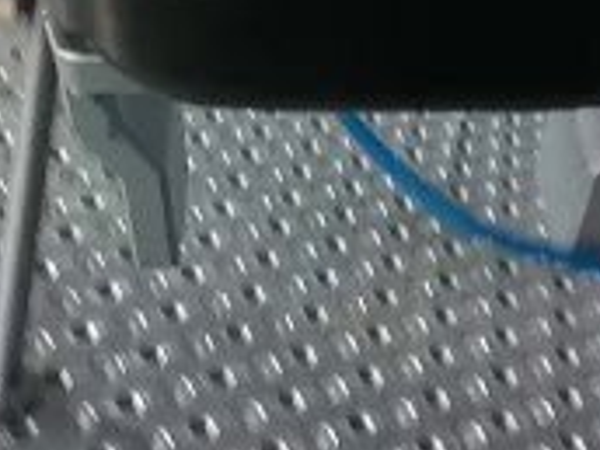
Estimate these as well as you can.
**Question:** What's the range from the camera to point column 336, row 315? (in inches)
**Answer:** Approx. 12.9 inches

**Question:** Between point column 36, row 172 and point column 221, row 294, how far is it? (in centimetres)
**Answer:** Approx. 10.3 centimetres

